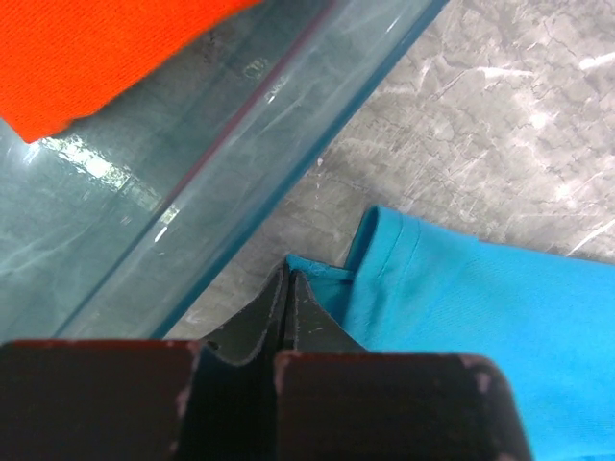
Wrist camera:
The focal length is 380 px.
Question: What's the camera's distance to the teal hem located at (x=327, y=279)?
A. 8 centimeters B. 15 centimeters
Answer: B. 15 centimeters

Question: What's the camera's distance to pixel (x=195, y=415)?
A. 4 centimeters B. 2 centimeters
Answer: A. 4 centimeters

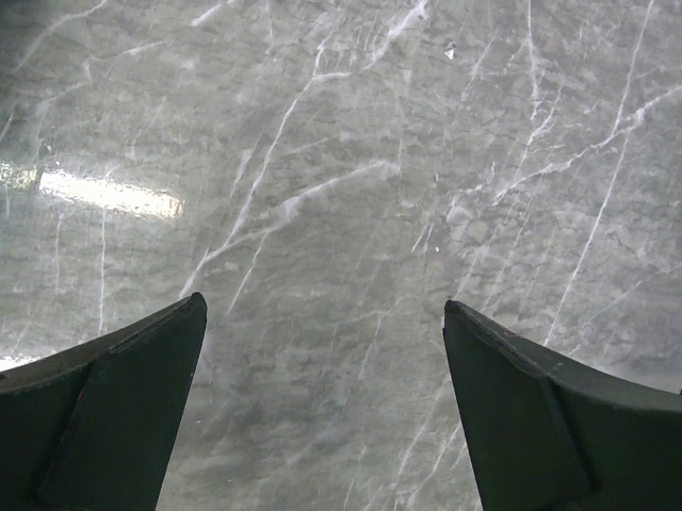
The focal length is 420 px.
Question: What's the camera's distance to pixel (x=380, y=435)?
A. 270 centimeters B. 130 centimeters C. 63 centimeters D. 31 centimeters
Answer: D. 31 centimeters

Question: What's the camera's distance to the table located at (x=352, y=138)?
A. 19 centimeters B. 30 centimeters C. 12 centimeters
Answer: B. 30 centimeters

